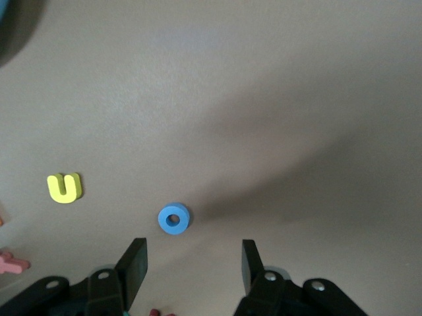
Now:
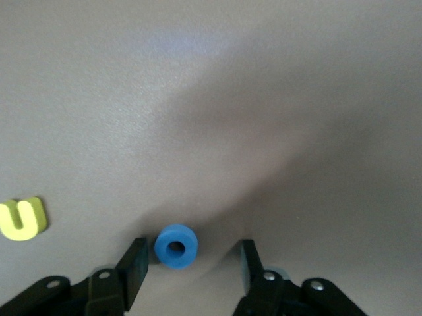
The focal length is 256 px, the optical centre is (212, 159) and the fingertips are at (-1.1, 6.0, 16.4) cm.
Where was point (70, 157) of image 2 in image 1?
[104, 146]
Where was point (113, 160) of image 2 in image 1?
[135, 152]
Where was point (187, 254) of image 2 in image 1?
[181, 224]
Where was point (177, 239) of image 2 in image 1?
[175, 213]
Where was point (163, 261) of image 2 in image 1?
[163, 228]
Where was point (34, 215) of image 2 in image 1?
[75, 186]
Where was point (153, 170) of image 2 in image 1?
[163, 162]
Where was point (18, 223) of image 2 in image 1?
[63, 190]
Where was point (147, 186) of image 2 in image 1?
[157, 173]
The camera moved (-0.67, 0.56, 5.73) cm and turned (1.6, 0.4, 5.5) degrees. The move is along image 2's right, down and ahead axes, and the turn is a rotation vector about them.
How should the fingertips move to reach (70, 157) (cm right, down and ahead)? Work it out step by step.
Same point in image 1: (104, 146)
Lens distortion: small
Without the rotation = (104, 146) rotated by (-1.6, -0.4, -5.5) degrees = (102, 164)
Parallax in x = 102 − 70 = 32 px
Pixels from centre = 102 − 212 = -110 px
Depth = (focal length × move right − pixels from centre × move ahead) ÷ parallax = (256 × (-0.67) − (-110) × 5.73) ÷ 32 = (-171.52 − (-630.3)) ÷ 32 = 458.78 ÷ 32 = 14.3 cm
Right of the camera = (x − centre x) × depth ÷ focal length = (70 − 212) × 14.3 ÷ 256 = -7.9 cm
Down from the camera = (y − centre y) × depth ÷ focal length = (157 − 159) × 14.3 ÷ 256 = -0.1 cm
From the fingertips = (right, down, depth) − fingertips = (-7.9, -0.1, 14.3) − (-1.1, 6.0, 16.4) = (-6.8, -6.1, -2.1) cm
Is that point where the fingertips would close? no
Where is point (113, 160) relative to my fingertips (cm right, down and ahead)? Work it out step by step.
Same point in image 1: (135, 152)
Lens distortion: small
Without the rotation = (135, 152) rotated by (-1.6, -0.4, -5.5) degrees = (133, 167)
Parallax in x = 133 − 113 = 20 px
Pixels from centre = 133 − 212 = -79 px
Depth = (focal length × move right − pixels from centre × move ahead) ÷ parallax = (256 × (-0.67) − (-79) × 5.73) ÷ 20 = (-171.52 − (-452.67)) ÷ 20 = 281.15 ÷ 20 = 14.1 cm
Right of the camera = (x − centre x) × depth ÷ focal length = (113 − 212) × 14.1 ÷ 256 = -5.5 cm
Down from the camera = (y − centre y) × depth ÷ focal length = (160 − 159) × 14.1 ÷ 256 = 0.1 cm
From the fingertips = (right, down, depth) − fingertips = (-5.5, 0.1, 14.1) − (-1.1, 6.0, 16.4) = (-4.4, -5.9, -2.3) cm
Is that point where the fingertips would close? no
